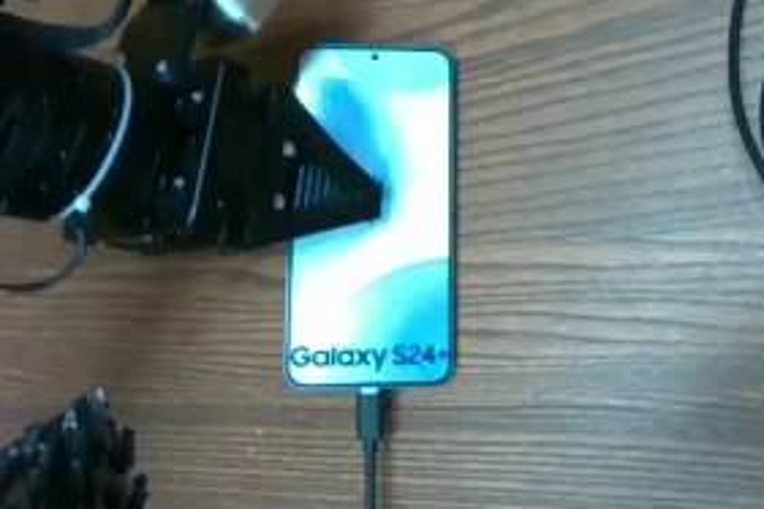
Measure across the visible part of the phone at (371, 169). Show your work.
Physical span ≈ 16.1 cm
Edge pixels: (371, 47), (371, 385)
Span in pixels = 385 - 47 = 338 px
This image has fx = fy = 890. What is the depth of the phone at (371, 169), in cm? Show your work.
Depth = focal length * physical span / span in pixels = 890 * 16.1 / 338 = 42.4 cm
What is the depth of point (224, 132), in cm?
32.5
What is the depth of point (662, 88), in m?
0.405
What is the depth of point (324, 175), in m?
0.375
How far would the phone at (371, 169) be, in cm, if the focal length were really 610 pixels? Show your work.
Depth = focal length * physical span / span in pixels = 610 * 16.1 / 338 = 29.1 cm
